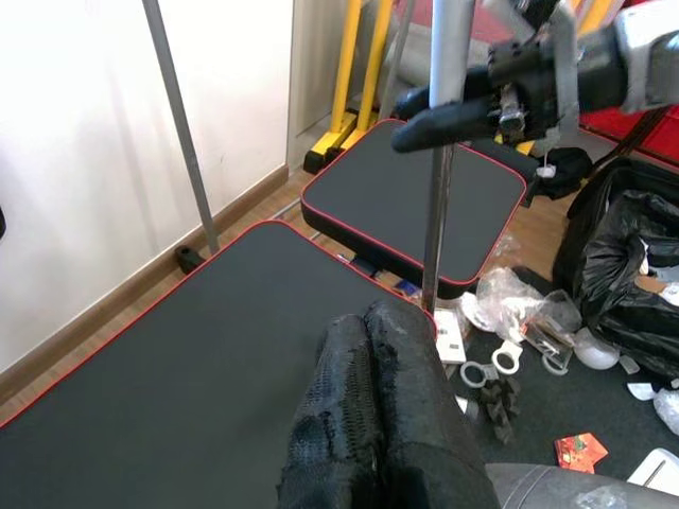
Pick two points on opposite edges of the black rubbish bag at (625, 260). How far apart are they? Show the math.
Physical span ≈ 41.1 cm
Endpoints: (625, 191), (625, 353)
Apparent span = 353 - 191 = 162 px
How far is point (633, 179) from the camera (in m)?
1.105
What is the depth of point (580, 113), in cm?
28.6
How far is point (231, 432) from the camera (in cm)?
40.3
